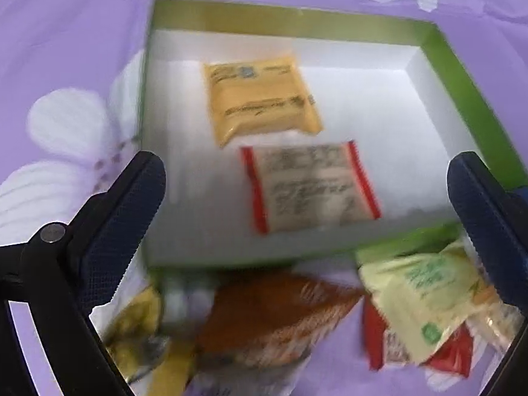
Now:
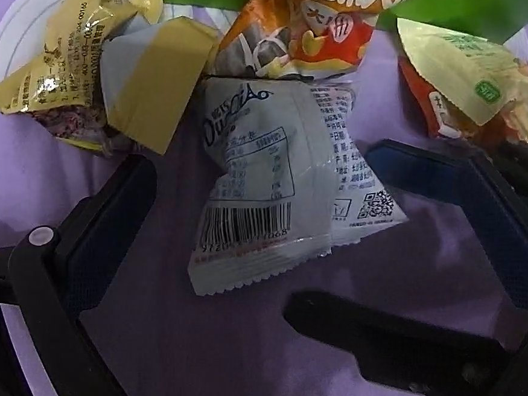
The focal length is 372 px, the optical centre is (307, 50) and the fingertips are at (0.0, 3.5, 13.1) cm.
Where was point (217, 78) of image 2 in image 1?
[203, 354]
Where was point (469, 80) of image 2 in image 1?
[418, 322]
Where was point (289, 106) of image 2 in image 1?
out of view
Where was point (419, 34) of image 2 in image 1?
[382, 271]
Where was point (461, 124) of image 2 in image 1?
[406, 357]
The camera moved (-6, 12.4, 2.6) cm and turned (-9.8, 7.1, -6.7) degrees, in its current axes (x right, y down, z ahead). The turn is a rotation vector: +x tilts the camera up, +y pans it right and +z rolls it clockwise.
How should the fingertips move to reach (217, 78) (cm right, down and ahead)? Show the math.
In image 1: (203, 354)
Lens distortion: too large to triangulate
Depth by eye ≈ 13.4 cm
Right of the camera = (x - centre x) · depth / focal length = (217 - 307) · 13.4 / 372 = -3.2 cm
Down from the camera = (y - centre y) · depth / focal length = (78 - 50) · 13.4 / 372 = 1.0 cm
From the fingertips = (right, down, depth) - fingertips = (-3.2, 1.0, 13.4) - (0.0, 3.5, 13.1) = (-3.2, -2.5, 0.3) cm
Is that point where the fingertips would close? no
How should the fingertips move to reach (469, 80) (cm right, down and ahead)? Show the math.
In image 1: (418, 322)
Lens distortion: too large to triangulate
Depth by eye ≈ 18.4 cm
Right of the camera ≈ 8.6 cm
Down from the camera ≈ 1.6 cm
From the fingertips = (right, down, depth) - fingertips = (8.6, 1.6, 18.4) - (0.0, 3.5, 13.1) = (8.6, -1.9, 5.3) cm
Is that point where the fingertips would close? no
